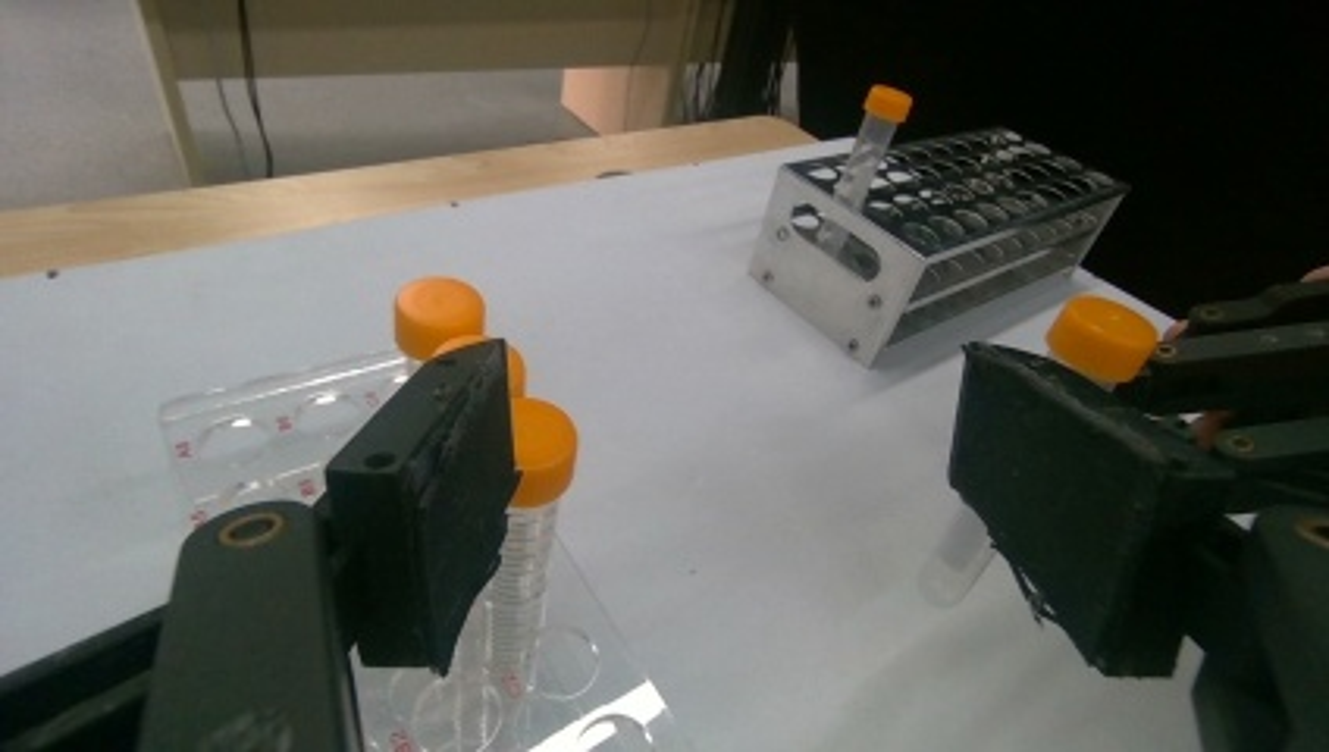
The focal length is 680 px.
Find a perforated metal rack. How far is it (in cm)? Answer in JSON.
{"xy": [985, 211], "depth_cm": 37.8}
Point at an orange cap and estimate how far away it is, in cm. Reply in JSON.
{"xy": [1101, 336], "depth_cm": 15.4}
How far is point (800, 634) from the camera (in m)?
0.247
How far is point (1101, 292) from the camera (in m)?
0.486
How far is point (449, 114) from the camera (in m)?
2.133
